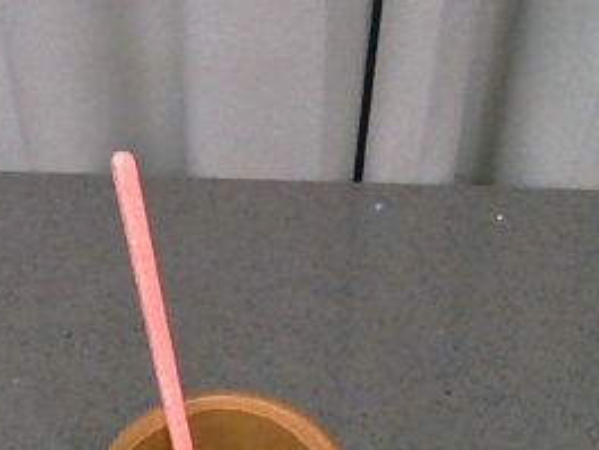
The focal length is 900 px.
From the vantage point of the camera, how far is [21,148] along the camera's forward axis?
0.641 m

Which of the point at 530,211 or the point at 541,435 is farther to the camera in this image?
the point at 530,211

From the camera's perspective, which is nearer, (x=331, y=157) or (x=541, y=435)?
(x=541, y=435)

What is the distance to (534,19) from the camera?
632 millimetres

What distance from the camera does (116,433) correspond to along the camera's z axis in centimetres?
46.2

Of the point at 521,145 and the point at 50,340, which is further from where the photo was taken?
the point at 521,145

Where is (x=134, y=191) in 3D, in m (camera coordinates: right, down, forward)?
(-0.053, -0.011, 0.288)

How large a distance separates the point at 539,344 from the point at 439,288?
0.067 metres

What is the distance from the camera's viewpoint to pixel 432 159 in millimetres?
669

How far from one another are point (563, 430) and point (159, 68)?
35.8 centimetres

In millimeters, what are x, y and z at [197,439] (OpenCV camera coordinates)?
(-36, 73, 316)

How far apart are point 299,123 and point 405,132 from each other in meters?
0.076

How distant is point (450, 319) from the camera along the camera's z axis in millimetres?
551

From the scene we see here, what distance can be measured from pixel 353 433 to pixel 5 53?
334 mm

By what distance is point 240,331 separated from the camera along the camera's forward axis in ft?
1.741

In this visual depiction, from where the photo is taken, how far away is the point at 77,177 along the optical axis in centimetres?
64.5

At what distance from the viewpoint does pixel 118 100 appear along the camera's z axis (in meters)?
0.646

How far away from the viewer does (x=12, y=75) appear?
599 millimetres

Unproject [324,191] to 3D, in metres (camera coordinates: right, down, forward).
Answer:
(0.016, -0.025, 0.652)

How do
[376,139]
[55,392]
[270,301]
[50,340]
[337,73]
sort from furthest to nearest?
[376,139]
[337,73]
[270,301]
[50,340]
[55,392]

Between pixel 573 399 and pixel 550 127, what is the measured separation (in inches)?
9.09

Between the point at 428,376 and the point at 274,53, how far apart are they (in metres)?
0.234

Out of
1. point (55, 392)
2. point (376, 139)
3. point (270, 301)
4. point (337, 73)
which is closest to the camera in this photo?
point (55, 392)
